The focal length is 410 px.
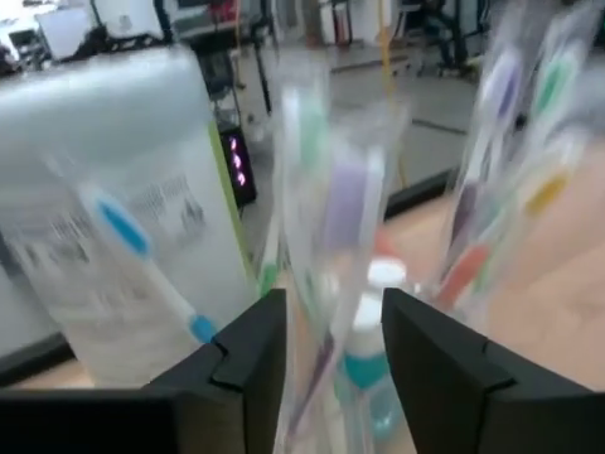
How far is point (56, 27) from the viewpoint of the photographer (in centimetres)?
318.4

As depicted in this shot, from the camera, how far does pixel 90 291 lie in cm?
16.6

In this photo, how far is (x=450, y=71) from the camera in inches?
177.95

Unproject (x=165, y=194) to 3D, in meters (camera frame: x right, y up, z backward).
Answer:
(-0.055, 0.013, -0.163)

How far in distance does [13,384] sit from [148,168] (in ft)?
0.94

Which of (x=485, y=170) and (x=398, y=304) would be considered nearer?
(x=398, y=304)

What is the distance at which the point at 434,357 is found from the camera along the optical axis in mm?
74

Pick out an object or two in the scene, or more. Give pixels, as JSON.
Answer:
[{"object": "wrapped purple toothbrush", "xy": [332, 216]}]

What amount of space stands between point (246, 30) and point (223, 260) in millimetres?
3042

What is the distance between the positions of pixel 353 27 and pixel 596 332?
6.53 meters

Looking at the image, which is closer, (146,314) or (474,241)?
(146,314)

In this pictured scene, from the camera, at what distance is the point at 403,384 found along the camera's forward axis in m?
0.09

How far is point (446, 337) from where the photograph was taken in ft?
0.25

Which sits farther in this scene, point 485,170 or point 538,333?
point 538,333

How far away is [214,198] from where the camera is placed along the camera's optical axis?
0.613 ft

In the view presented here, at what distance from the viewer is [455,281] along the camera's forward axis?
0.685ft

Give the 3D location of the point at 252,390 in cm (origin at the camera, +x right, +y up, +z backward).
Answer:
(-0.8, -2.6, -6.4)

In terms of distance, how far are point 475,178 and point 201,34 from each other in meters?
3.05
